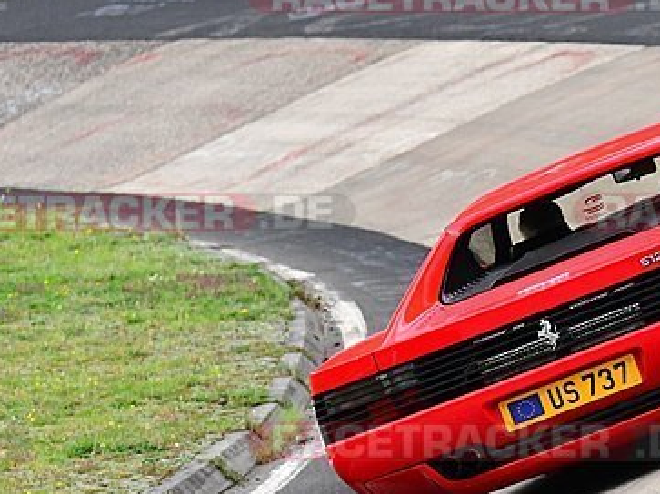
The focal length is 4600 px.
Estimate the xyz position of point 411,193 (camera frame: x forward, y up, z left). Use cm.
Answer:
(3462, 40, -62)

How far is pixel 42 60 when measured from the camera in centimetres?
4750

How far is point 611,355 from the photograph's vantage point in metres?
16.3

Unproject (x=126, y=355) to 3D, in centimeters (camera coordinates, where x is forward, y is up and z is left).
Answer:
(2613, -61, 115)

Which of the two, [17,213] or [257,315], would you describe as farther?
[17,213]

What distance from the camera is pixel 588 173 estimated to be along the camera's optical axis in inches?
710

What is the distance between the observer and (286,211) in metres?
36.1

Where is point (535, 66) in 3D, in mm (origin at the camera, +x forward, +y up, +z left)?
(39374, 1551, -1761)

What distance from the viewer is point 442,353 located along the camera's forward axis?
649 inches

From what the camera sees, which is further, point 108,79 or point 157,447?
point 108,79

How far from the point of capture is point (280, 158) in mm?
38724

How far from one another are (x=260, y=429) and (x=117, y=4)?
28.3 metres

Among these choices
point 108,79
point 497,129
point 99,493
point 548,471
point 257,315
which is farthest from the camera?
point 108,79

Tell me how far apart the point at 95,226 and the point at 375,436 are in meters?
19.5

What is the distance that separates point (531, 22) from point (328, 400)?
1009 inches

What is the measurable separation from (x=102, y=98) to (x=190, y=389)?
67.8 feet

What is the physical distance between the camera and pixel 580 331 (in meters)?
16.3

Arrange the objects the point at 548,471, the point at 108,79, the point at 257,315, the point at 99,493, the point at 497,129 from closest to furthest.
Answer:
the point at 548,471
the point at 99,493
the point at 257,315
the point at 497,129
the point at 108,79

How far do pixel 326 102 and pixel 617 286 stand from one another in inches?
976

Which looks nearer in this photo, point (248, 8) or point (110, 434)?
point (110, 434)

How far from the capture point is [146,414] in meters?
23.0

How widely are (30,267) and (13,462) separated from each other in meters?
10.7

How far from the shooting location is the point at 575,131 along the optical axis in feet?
115
